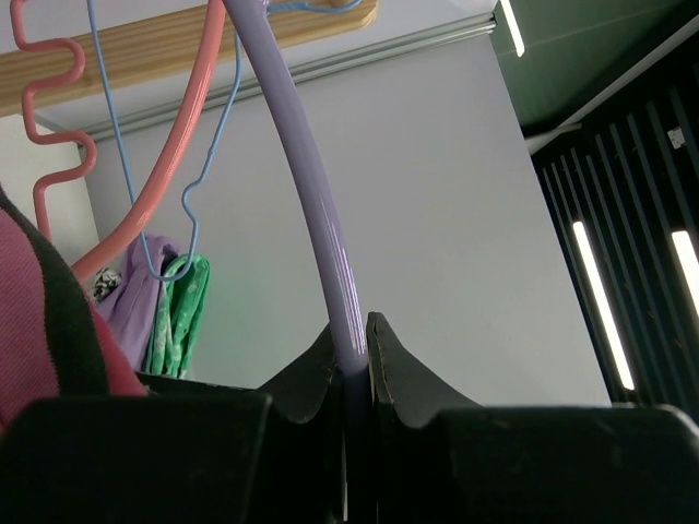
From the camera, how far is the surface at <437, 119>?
About 0.931 m from the camera.
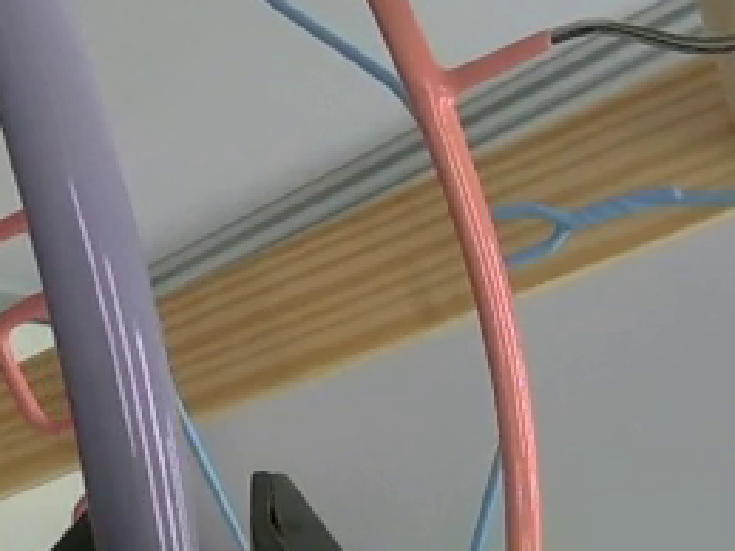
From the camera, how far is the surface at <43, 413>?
About 0.410 m from the camera.
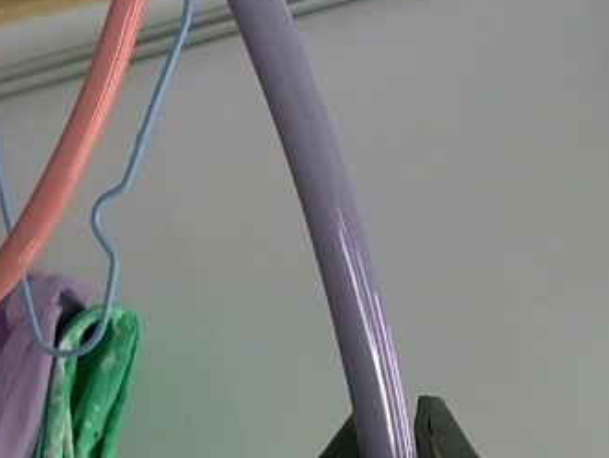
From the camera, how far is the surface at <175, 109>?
About 0.995 m from the camera.
